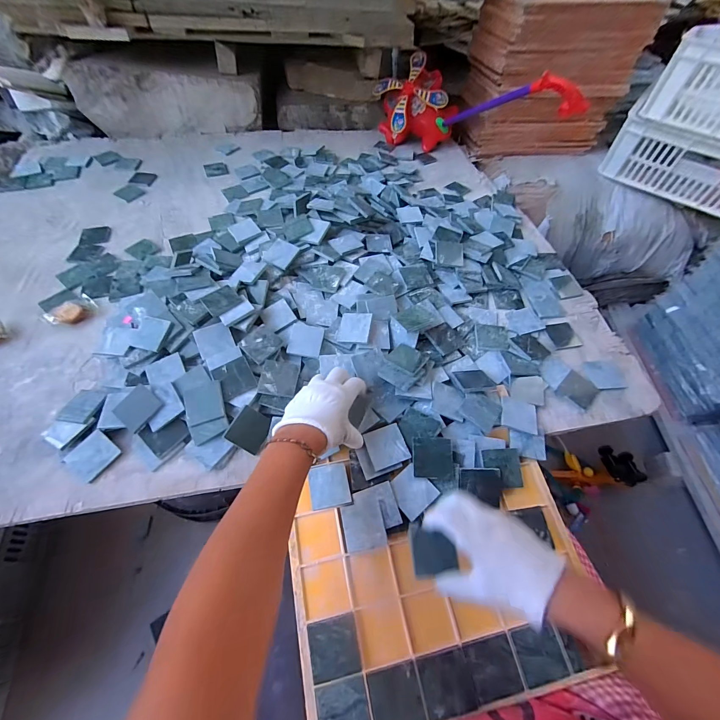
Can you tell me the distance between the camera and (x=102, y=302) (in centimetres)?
58.5

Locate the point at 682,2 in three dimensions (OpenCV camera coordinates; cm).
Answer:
(106.0, -117.3, 110.3)

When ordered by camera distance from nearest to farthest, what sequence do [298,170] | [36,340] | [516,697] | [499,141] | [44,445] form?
[516,697] < [44,445] < [36,340] < [298,170] < [499,141]

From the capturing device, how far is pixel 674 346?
95.6 centimetres

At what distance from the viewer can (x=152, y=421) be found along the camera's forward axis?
455 mm

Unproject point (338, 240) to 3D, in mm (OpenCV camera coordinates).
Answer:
(-40, -219, 616)

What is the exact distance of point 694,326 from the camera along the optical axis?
2.975ft

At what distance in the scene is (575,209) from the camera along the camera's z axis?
0.920 metres

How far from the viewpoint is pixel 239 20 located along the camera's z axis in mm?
771

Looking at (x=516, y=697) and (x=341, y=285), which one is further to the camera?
(x=341, y=285)

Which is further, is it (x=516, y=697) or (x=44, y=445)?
(x=44, y=445)

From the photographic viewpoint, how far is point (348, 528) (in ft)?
1.310

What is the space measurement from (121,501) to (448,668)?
42.4 centimetres

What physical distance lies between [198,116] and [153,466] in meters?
0.943

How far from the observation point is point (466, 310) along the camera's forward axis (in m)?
0.581

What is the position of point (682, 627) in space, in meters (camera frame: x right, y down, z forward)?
(0.793, 0.658, 0.825)

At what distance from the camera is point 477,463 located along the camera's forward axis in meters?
0.424

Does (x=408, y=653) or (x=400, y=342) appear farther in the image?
(x=400, y=342)

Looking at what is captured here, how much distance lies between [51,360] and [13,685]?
712 millimetres

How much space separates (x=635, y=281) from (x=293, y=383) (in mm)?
1212

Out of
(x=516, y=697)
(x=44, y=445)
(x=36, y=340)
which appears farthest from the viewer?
(x=36, y=340)

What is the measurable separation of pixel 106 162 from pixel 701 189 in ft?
4.913

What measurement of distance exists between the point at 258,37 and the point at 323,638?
3.960 ft
